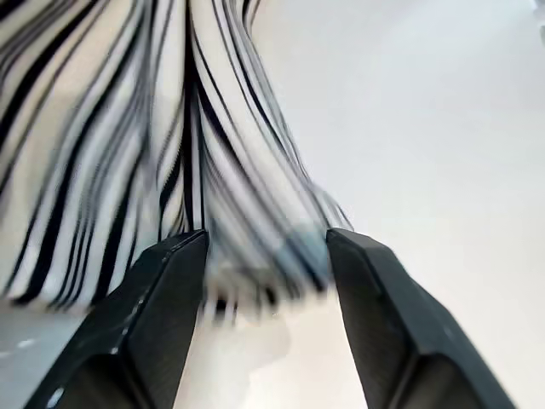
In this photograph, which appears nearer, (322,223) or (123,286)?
(123,286)

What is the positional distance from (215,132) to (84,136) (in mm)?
45

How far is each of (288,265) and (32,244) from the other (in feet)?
0.28

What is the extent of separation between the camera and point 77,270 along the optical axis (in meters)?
0.09

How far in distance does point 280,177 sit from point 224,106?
0.04 meters

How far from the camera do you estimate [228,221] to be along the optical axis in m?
0.10

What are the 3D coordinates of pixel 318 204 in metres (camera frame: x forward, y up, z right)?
(0.112, 0.007, 0.021)

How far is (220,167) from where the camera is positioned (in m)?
0.10

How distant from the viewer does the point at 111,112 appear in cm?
9.4

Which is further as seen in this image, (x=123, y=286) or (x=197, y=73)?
(x=197, y=73)

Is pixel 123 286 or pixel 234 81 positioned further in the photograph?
pixel 234 81

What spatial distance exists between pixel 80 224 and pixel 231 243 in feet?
0.17

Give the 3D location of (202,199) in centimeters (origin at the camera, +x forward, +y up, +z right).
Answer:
(10.3, 0.8, -2.7)

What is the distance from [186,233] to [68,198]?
4.3cm

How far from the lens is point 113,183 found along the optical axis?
9.4 centimetres

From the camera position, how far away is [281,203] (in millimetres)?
103

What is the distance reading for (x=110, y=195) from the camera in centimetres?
9.4

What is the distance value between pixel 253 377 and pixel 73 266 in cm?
7.8

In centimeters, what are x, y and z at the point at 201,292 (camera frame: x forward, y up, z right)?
(9.0, -2.5, -2.4)

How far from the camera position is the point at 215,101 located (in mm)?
107

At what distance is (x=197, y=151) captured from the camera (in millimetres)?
104
